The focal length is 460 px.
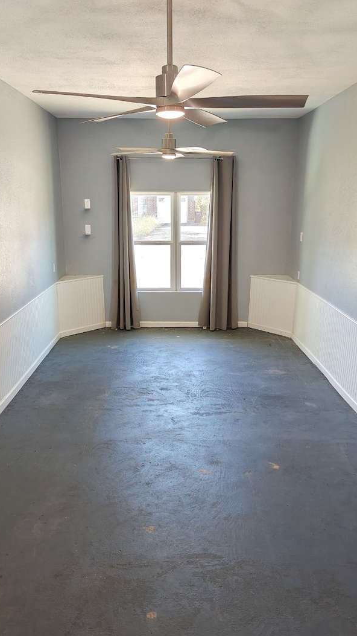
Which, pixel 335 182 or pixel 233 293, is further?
pixel 233 293

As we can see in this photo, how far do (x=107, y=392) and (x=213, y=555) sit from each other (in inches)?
89.1

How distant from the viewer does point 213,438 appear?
3.67 m

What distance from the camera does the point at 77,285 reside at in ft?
20.9

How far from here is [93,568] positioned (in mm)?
2402

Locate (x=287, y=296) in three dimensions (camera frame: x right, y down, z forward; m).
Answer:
(1.49, -0.29, 6.27)

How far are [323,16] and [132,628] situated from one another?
11.0ft

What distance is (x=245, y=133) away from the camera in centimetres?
622

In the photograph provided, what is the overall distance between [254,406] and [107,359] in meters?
1.97

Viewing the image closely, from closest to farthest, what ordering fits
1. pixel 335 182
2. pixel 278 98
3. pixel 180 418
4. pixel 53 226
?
pixel 278 98 → pixel 180 418 → pixel 335 182 → pixel 53 226

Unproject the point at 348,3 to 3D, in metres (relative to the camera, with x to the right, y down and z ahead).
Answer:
(0.92, -1.69, 2.51)

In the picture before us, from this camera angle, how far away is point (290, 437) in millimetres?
3702

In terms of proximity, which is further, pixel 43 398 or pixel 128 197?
pixel 128 197

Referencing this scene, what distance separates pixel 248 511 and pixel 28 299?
3179 millimetres

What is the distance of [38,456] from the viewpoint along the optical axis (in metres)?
3.41

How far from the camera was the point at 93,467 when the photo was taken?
329 centimetres

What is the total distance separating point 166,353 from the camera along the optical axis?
18.5ft

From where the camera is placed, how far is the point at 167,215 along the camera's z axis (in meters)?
6.54

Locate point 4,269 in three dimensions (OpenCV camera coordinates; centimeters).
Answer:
(-158, -44, 416)

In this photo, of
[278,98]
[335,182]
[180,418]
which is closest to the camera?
[278,98]

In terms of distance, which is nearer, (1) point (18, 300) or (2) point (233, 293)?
(1) point (18, 300)

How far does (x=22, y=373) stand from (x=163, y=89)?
3.35 m

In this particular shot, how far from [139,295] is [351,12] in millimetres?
4607
